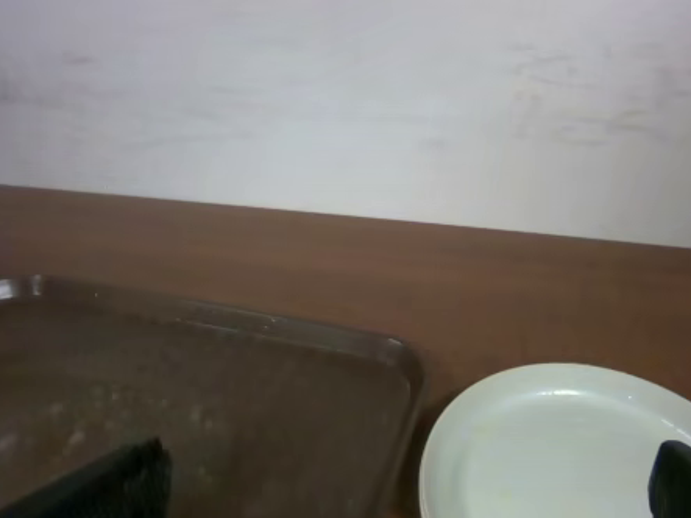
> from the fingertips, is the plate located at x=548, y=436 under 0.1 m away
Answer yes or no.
no
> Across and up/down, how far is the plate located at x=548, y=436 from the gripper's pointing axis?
0.087 m right / 0.149 m down
